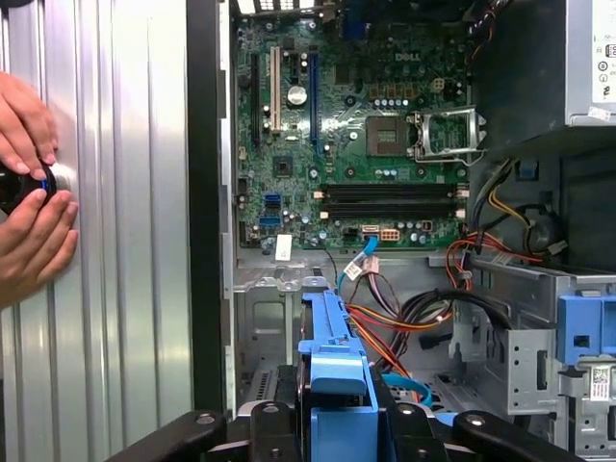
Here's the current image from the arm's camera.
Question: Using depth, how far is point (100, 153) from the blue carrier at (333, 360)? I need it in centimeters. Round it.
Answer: 40

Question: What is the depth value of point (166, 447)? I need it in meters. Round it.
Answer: 0.09

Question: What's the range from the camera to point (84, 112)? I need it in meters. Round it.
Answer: 0.42

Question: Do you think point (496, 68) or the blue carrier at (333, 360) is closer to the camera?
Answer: blue carrier at (333, 360)

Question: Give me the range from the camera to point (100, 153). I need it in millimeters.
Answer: 418

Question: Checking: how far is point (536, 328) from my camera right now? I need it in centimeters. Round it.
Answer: 28

